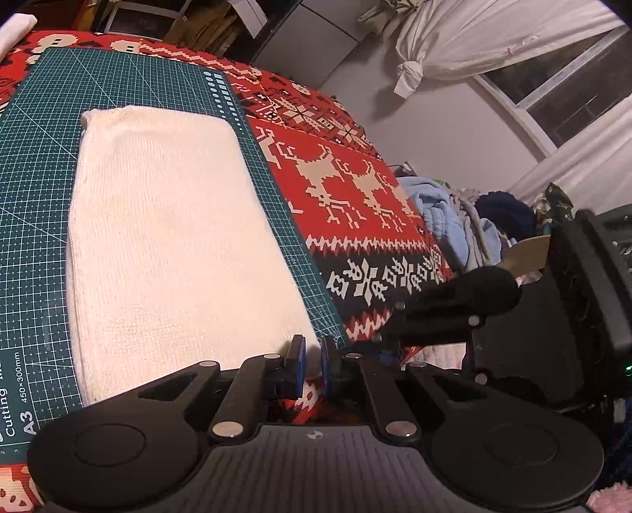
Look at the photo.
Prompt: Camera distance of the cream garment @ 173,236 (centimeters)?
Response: 14.9 centimetres

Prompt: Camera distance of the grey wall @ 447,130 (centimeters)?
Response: 120.1 centimetres

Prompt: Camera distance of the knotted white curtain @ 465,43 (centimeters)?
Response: 93.3 centimetres

